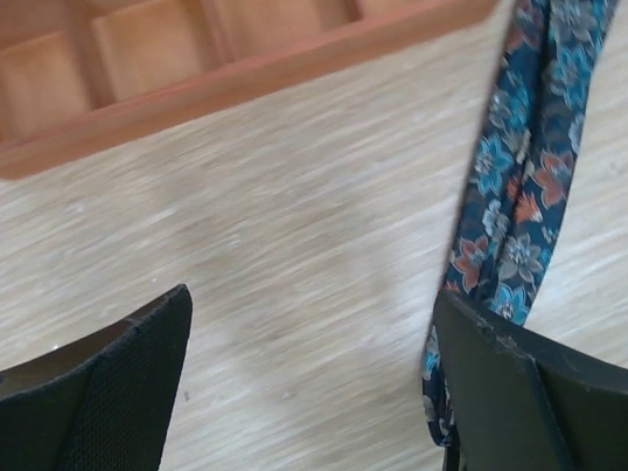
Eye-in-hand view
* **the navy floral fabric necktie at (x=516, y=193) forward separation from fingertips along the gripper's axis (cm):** 13.5
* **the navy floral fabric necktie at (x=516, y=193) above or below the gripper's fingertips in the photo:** above
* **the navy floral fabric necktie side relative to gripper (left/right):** right
